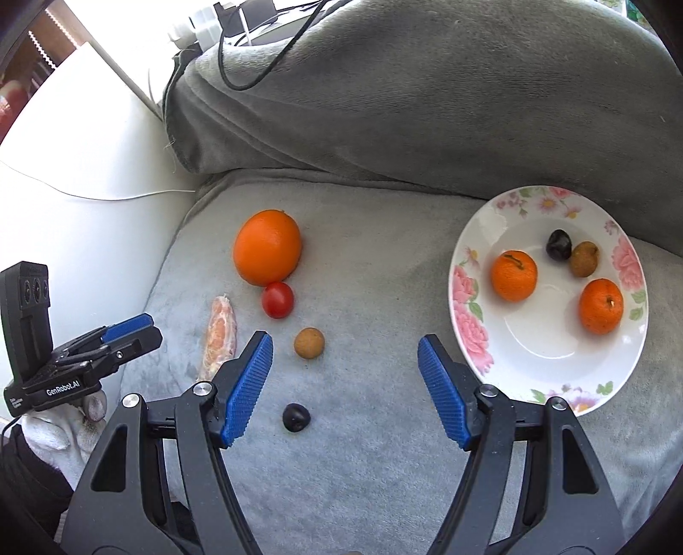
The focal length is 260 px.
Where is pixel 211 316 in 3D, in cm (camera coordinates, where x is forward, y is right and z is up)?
(27.7, -15.5, -5.4)

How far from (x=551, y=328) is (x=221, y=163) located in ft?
1.409

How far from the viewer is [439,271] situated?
20.5 cm

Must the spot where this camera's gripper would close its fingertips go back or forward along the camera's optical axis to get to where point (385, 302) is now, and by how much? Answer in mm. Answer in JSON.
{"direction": "forward", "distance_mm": 82}

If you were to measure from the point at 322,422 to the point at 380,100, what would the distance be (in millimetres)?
243

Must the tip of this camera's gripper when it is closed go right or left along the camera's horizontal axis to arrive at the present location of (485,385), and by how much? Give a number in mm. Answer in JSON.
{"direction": "right", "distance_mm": 46}

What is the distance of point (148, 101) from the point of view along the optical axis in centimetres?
26.4

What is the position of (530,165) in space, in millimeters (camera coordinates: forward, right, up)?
(156, 146, 82)

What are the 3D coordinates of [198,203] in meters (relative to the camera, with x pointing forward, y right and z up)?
(0.379, -0.240, 0.110)

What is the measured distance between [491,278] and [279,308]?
0.575 ft

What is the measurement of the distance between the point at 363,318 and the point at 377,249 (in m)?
0.064

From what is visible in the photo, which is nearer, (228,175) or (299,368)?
(299,368)

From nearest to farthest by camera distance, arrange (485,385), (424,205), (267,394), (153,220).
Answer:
(485,385)
(267,394)
(424,205)
(153,220)

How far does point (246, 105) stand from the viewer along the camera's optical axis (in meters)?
0.214

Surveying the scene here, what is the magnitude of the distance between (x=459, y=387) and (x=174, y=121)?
40.9 cm

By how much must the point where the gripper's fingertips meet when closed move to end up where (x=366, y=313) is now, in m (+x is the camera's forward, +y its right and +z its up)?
(0.084, 0.017, 0.001)

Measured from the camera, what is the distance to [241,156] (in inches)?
12.40

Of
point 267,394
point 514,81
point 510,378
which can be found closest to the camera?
point 514,81

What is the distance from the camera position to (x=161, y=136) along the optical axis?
31.7 cm

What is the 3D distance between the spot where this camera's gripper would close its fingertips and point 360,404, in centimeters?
8.6

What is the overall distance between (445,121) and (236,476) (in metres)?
0.347

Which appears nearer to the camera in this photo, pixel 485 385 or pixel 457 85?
pixel 485 385

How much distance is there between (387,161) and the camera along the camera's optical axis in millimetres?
227

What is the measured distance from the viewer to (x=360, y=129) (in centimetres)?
19.7

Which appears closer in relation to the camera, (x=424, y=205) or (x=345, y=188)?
(x=424, y=205)

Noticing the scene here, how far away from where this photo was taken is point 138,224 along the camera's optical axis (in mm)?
327

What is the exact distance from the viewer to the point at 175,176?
1.188ft
